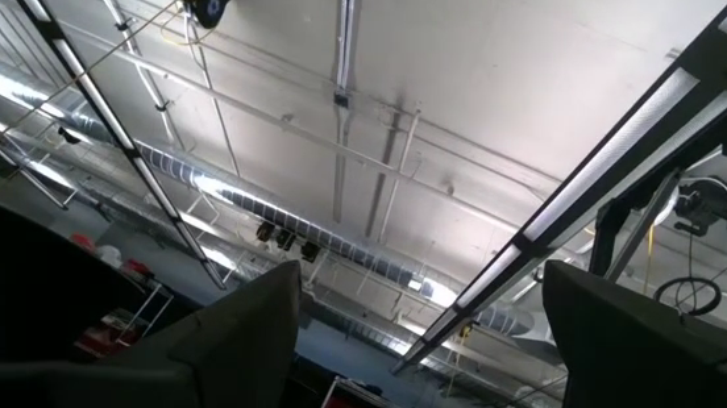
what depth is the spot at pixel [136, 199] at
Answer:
~3699mm
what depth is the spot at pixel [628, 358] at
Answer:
~72mm
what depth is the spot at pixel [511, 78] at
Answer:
~1394mm
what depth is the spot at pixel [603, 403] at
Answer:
~79mm
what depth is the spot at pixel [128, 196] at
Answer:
~3691mm
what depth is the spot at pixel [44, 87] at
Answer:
~3007mm
